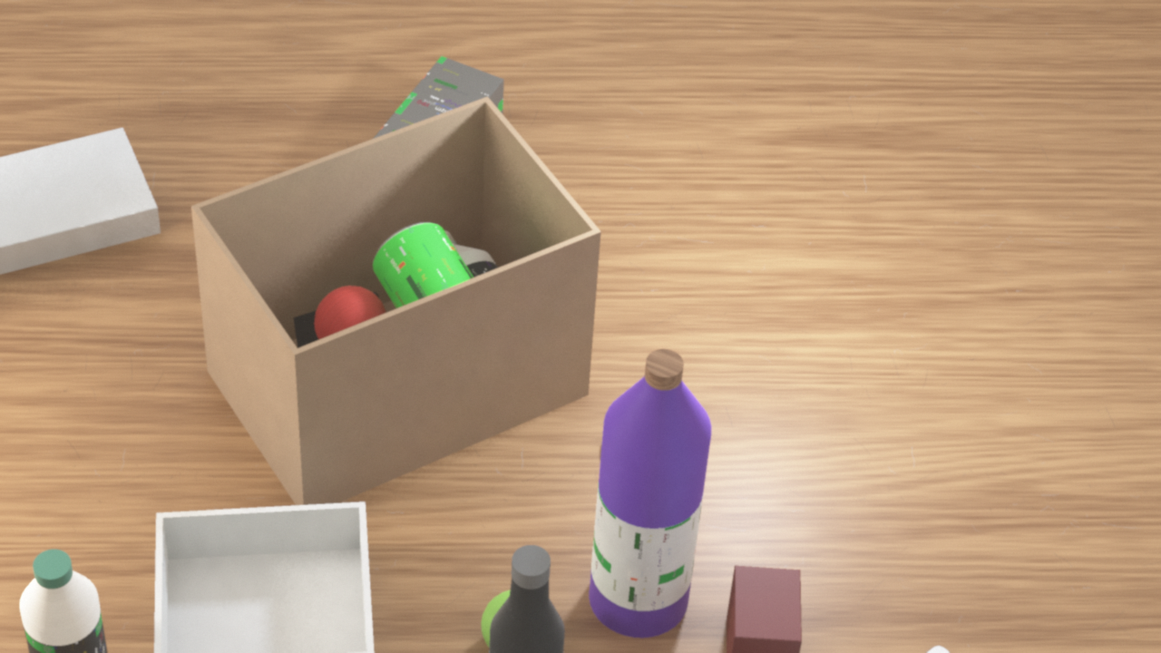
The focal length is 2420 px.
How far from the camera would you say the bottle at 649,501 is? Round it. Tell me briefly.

I'd estimate 2.0 m.

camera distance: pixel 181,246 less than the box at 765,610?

no

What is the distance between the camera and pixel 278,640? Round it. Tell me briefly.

2.1 m, roughly.

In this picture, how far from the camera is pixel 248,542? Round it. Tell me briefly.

Maybe 2.1 m.

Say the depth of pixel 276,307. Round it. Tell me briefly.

2.3 m, roughly.

